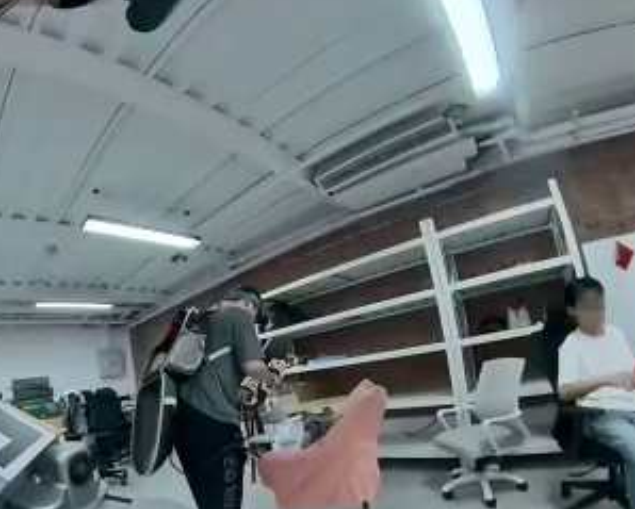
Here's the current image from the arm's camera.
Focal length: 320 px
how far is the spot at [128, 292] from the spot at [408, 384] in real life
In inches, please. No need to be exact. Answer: Approximately 160 inches.
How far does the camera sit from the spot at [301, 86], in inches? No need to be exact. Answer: Depth: 80 inches.
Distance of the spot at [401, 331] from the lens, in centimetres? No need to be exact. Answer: Looks like 276 centimetres.
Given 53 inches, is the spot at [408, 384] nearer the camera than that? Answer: Nope.
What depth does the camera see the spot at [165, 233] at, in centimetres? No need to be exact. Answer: Around 268 centimetres.
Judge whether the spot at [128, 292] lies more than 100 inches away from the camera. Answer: Yep.
